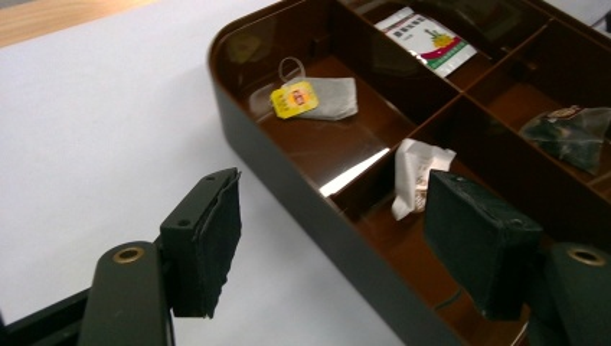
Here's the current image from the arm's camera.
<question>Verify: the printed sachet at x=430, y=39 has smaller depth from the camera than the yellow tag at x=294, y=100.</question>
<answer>Nope.</answer>
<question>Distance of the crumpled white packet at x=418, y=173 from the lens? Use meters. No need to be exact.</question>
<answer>0.18 m.</answer>
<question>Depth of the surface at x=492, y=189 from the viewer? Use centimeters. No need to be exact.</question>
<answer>22 cm.</answer>
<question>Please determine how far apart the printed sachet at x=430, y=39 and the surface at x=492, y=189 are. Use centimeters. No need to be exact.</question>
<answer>15 cm.</answer>
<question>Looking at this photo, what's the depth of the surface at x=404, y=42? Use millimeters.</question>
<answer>281 mm.</answer>
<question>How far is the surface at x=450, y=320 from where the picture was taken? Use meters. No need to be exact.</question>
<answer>0.18 m.</answer>
